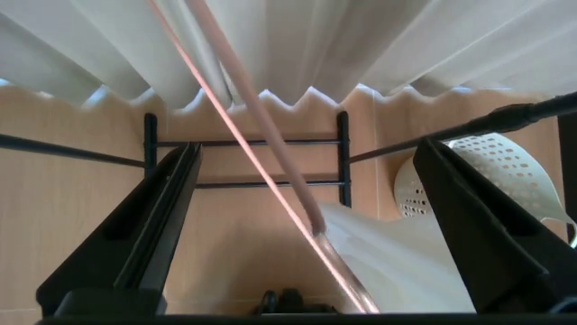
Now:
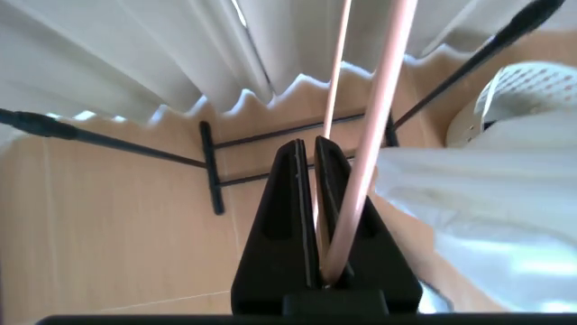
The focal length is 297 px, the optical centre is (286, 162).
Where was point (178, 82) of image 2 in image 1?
[122, 69]
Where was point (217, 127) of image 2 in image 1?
[165, 123]
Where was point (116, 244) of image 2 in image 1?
[17, 237]
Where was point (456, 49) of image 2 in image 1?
[420, 91]
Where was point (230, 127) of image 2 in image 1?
[180, 126]
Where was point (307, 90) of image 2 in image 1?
[271, 107]
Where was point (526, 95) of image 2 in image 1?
[472, 154]
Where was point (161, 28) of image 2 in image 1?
[106, 12]
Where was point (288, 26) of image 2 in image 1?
[259, 40]
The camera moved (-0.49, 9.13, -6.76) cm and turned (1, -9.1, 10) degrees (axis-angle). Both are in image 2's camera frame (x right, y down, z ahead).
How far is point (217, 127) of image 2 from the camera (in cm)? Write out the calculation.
Match in image 1: (165, 123)
Lens distortion: small
Corrected for the turn = (165, 123) rotated by (-1, 9.1, -10) degrees = (213, 147)
Parallax in y = 147 - 127 = 20 px
Pixels from centre = 147 - 162 = -15 px
Depth = (focal length * move down - pixels from centre * move ahead) / parallax = (297 * 9.13 - (-15) * (-6.76)) / 20 = (2711.61 - 101.4) / 20 = 2610.21 / 20 = 130.5 cm
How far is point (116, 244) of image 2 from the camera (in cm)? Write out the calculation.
Match in image 1: (17, 237)
Lens distortion: small
Corrected for the turn = (17, 237) rotated by (-1, 9.1, -10) degrees = (106, 271)
Parallax in y = 271 - 244 = 27 px
Pixels from centre = 271 - 162 = 109 px
Depth = (focal length * move down - pixels from centre * move ahead) / parallax = (297 * 9.13 - 109 * (-6.76)) / 27 = (2711.61 - (-736.84)) / 27 = 3448.45 / 27 = 127.7 cm
